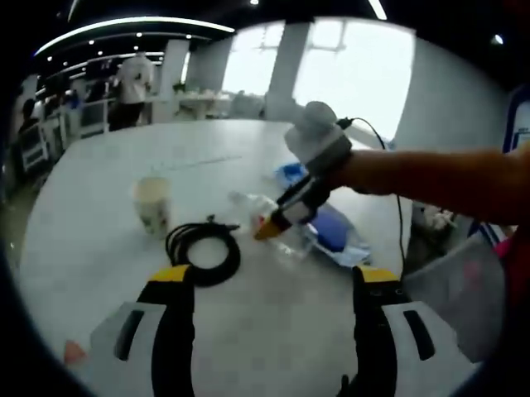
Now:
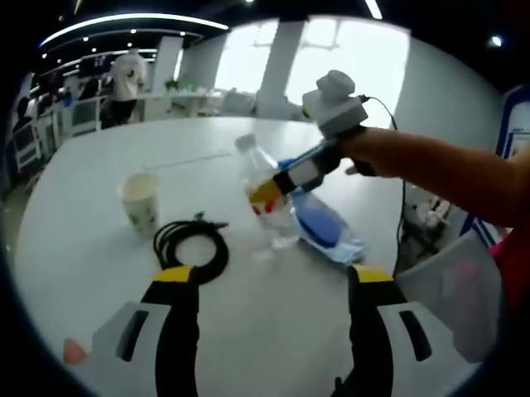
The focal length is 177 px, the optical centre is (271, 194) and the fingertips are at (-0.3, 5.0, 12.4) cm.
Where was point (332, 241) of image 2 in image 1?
[340, 245]
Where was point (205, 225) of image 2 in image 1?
[217, 227]
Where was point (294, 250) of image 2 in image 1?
[303, 253]
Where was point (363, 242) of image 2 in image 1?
[370, 247]
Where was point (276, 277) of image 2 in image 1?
[286, 279]
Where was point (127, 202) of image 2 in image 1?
[138, 204]
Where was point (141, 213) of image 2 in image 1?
[152, 216]
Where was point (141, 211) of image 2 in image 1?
[152, 213]
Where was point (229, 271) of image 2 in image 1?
[241, 272]
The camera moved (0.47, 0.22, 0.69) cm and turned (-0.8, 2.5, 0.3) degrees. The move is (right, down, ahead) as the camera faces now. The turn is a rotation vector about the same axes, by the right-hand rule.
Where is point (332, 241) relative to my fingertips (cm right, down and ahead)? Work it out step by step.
Same point in image 1: (340, 245)
Lens distortion: small
With the camera's turn undone = (340, 245) rotated by (0.8, -2.5, -0.3) degrees = (331, 241)
Shift in x = 331 − 332 = -1 px, too small to triangulate
Depth by eye ≈ 30.0 cm
Right of the camera ≈ 11.0 cm
Down from the camera ≈ 8.4 cm
From the fingertips = (right, down, depth) − fingertips = (11.0, 8.4, 30.0) − (-0.3, 5.0, 12.4) = (11.3, 3.4, 17.6) cm
Is that point where the fingertips would close? no
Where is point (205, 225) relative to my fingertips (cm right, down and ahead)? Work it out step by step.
Same point in image 1: (217, 227)
Lens distortion: small
With the camera's turn undone = (217, 227) rotated by (0.8, -2.5, -0.3) degrees = (209, 225)
Shift in x = 209 − 205 = 4 px, too small to triangulate
Depth by eye ≈ 26.2 cm
Right of the camera ≈ -10.5 cm
Down from the camera ≈ 4.9 cm
From the fingertips = (right, down, depth) − fingertips = (-10.5, 4.9, 26.2) − (-0.3, 5.0, 12.4) = (-10.2, -0.1, 13.8) cm
Is that point where the fingertips would close? no
